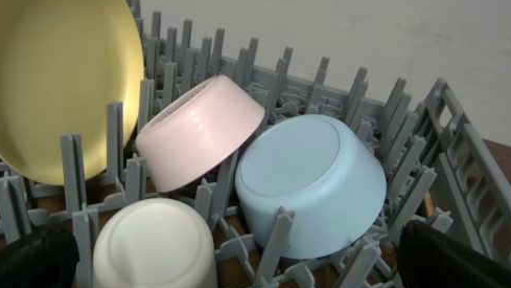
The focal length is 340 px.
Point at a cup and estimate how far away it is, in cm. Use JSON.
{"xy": [157, 250], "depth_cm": 16.0}
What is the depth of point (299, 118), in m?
0.282
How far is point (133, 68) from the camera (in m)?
0.352
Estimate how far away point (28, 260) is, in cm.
7.4
